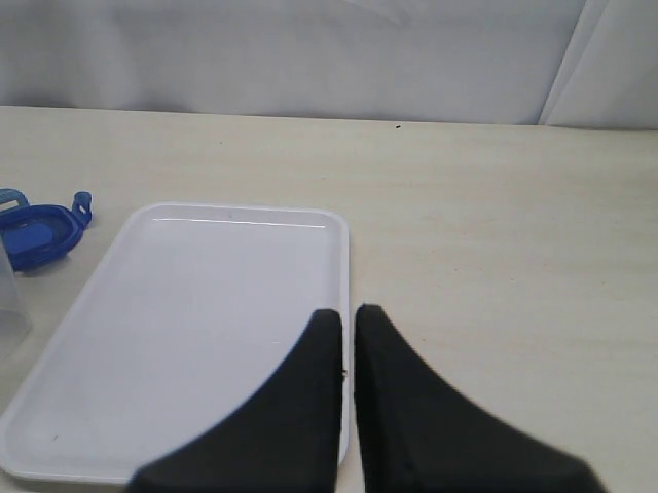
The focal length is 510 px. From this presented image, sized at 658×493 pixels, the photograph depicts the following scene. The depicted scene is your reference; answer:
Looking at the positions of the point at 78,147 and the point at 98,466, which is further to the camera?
the point at 78,147

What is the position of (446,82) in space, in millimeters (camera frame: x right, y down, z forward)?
(150, -183, 644)

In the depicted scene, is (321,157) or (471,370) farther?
(321,157)

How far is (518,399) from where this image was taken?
1.070ft

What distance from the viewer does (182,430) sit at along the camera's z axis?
301 millimetres

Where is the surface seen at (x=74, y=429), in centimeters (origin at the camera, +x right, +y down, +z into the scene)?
(-14.8, 11.9, 29.9)

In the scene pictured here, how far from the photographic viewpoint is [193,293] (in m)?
0.396

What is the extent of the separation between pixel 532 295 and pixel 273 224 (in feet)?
0.756

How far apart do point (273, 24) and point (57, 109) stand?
1.043ft

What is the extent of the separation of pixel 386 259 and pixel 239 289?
129mm

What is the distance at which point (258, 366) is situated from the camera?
0.340 meters

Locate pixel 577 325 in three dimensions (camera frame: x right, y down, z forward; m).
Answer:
(0.186, 0.073, 0.382)

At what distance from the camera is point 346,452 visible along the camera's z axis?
0.978 ft

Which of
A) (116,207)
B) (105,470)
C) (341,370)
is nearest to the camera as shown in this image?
(341,370)

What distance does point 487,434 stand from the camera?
0.063 metres

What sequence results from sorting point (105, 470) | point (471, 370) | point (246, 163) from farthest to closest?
point (246, 163)
point (471, 370)
point (105, 470)

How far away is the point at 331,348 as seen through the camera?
0.093m

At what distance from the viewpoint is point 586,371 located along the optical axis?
347 millimetres

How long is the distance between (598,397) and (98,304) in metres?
0.353

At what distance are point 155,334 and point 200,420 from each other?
0.082 meters

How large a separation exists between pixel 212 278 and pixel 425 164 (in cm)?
29.5

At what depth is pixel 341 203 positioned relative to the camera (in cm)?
51.1

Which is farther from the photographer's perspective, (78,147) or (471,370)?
(78,147)
